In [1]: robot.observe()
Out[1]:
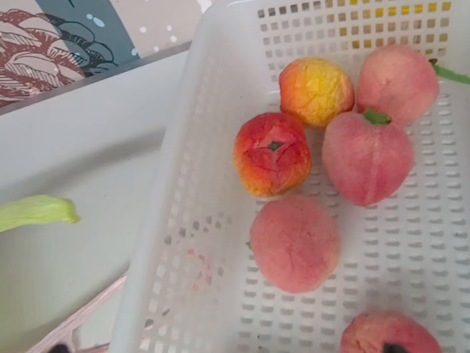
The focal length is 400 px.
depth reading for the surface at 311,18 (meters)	0.362
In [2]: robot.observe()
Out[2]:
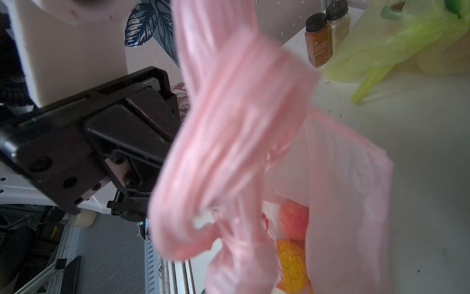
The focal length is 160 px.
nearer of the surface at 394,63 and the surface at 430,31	surface at 430,31
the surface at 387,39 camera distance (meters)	0.238
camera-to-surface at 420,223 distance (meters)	0.236
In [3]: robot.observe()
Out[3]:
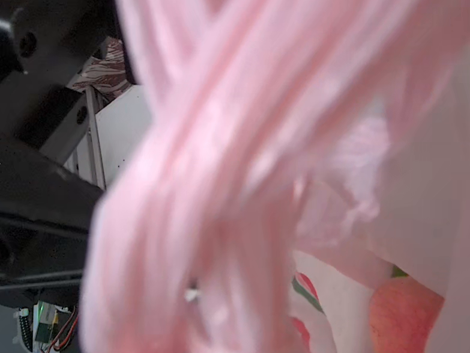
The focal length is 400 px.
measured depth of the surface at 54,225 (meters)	0.101
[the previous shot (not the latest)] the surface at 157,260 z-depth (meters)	0.412
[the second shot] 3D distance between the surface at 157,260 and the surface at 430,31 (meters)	0.631
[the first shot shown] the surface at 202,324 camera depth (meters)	0.317
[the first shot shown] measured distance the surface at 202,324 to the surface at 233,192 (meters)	0.109
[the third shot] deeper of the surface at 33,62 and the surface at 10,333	surface at 10,333
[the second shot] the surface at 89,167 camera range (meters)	0.100
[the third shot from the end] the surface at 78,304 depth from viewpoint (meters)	0.392
